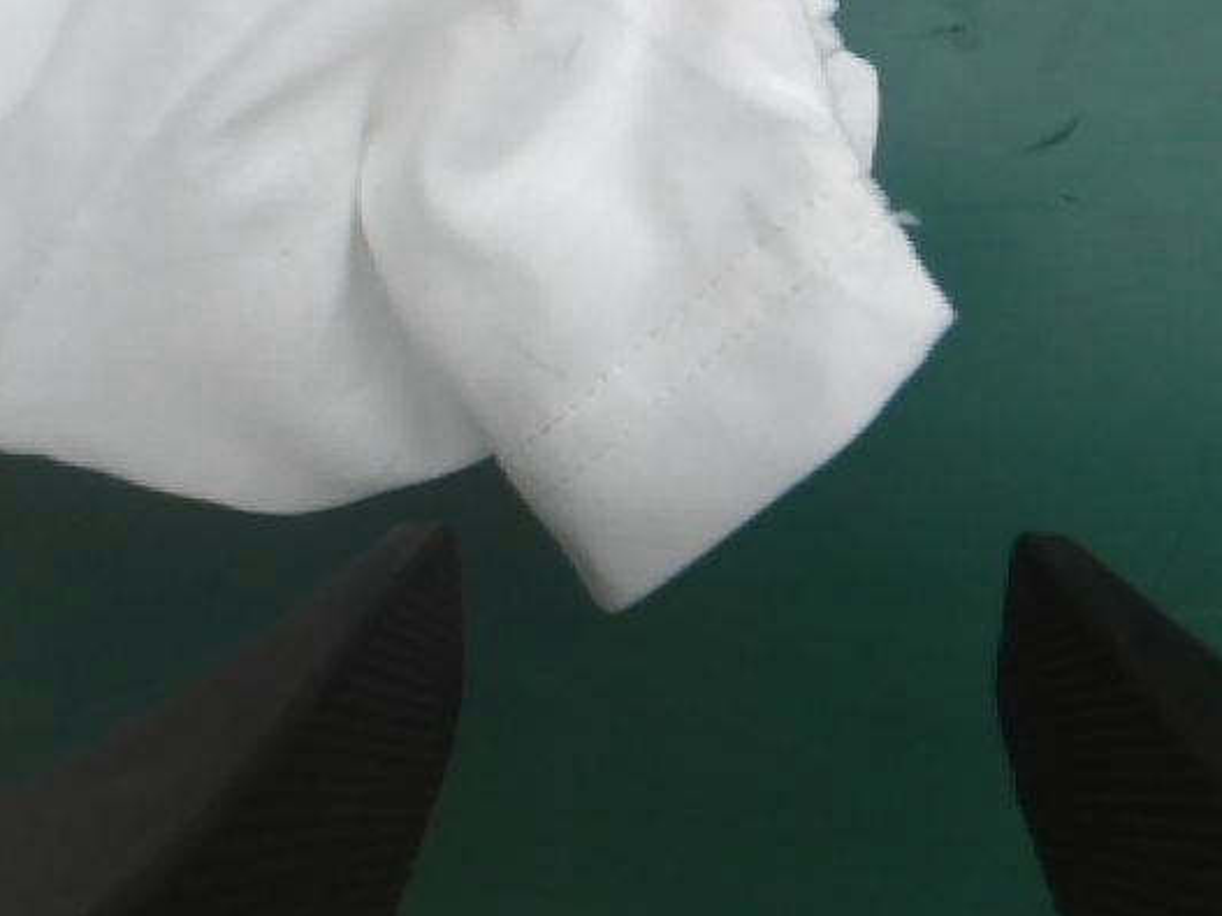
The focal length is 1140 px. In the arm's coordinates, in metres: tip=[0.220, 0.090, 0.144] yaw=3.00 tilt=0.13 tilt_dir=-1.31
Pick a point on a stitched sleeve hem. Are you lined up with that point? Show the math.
Stitched sleeve hem: pixel (745, 388)
Where the gripper would land: (736, 547)
Gap right in the image ≈ 0.000 m
Gap up in the image ≈ 0.019 m
Image right, in the arm's axes = (cos(yaw), sin(yaw)) = (cos(3.00), sin(3.00)) = (-0.990, 0.141)
Image up, in the arm's axes = (-sin(yaw), cos(yaw)) = (-0.141, -0.990)
Move = gap right * image right + gap up * image up = 0.000 * (-0.990, 0.141) + 0.019 * (-0.141, -0.990) = (-0.003, -0.019) m
Target = tip + move = (0.220, 0.090) + (-0.003, -0.019) = (0.217, 0.071) m
Length of the move = sqrt((-0.003)^2 + (-0.019)^2) = 0.019 m
Lined up (within 0.02 m)? 0.019 < 0.02, so yes
